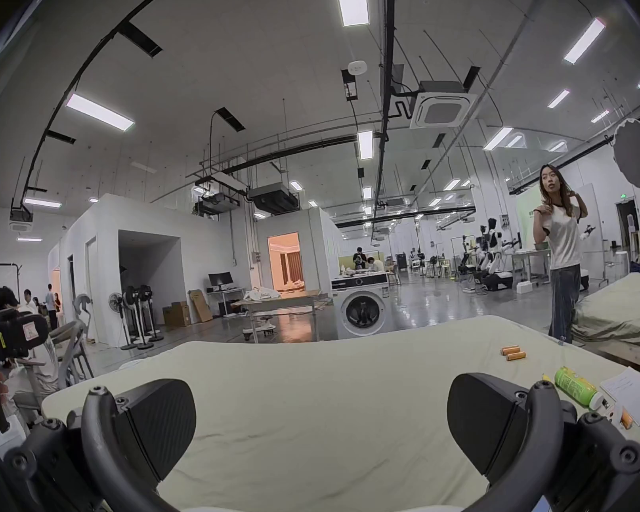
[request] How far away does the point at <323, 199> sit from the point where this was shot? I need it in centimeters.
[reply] ~967.7 centimeters
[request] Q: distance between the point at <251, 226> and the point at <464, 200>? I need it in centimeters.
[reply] ~851.2 centimeters
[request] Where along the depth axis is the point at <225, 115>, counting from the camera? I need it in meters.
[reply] ~5.054 meters
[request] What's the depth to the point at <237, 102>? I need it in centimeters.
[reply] ~467.2 centimeters
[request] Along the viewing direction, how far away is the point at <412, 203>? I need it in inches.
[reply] ~340.0 inches
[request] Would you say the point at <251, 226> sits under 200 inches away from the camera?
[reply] no
